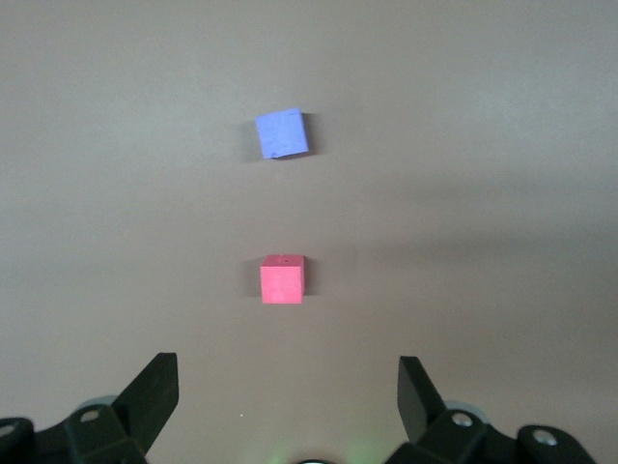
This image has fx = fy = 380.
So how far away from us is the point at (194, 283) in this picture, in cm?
Roughly 62.9 cm.
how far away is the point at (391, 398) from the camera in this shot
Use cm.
Roughly 65.9 cm from the viewpoint.
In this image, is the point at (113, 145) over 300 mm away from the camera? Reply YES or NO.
YES
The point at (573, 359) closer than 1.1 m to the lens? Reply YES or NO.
YES
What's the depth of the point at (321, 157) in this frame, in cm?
I'd say 57.4 cm.
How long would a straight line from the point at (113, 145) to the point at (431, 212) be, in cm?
The distance is about 50.9 cm.
